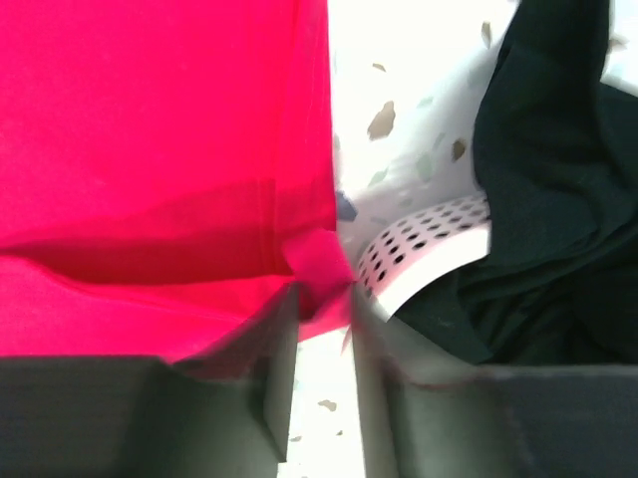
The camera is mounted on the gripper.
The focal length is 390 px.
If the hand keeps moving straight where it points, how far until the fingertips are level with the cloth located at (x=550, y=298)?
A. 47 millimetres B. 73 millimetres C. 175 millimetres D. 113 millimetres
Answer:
A. 47 millimetres
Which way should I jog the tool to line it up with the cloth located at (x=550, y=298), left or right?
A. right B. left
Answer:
A. right
